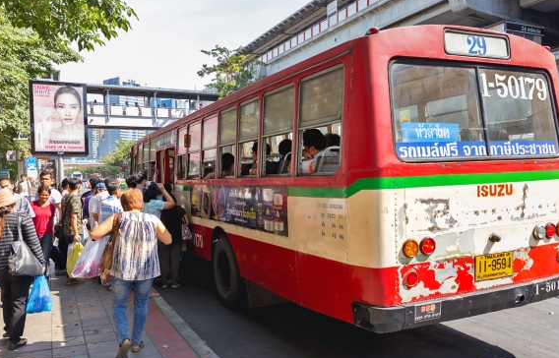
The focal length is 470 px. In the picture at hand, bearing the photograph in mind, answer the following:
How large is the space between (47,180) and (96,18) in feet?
8.57

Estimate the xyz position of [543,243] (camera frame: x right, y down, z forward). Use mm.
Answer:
(2549, 622, 4529)

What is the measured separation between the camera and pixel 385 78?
3.94m

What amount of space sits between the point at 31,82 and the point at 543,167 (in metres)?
12.6

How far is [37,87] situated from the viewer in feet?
42.5

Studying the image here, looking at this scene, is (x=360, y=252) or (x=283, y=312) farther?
(x=283, y=312)

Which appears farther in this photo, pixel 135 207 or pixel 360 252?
pixel 135 207

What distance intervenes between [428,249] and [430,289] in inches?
13.7

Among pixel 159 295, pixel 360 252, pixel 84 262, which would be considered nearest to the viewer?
pixel 360 252

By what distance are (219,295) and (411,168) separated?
157 inches

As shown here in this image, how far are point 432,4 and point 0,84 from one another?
19.2m

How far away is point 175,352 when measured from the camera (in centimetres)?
477

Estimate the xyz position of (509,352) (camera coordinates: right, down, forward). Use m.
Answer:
(2.32, 1.75, 4.73)

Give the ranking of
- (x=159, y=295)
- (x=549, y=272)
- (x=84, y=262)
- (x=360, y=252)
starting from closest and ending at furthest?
(x=360, y=252)
(x=549, y=272)
(x=84, y=262)
(x=159, y=295)

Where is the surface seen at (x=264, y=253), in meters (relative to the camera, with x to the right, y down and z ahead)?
(-0.17, 0.85, 5.42)

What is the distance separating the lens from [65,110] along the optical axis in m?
13.7

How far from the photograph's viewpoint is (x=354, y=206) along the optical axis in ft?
12.8

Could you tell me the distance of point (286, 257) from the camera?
494cm

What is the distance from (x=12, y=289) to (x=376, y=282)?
376cm

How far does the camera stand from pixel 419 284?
390cm

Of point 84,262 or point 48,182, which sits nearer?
point 84,262

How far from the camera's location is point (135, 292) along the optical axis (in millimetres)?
4715

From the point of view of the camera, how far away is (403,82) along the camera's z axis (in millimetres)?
4036
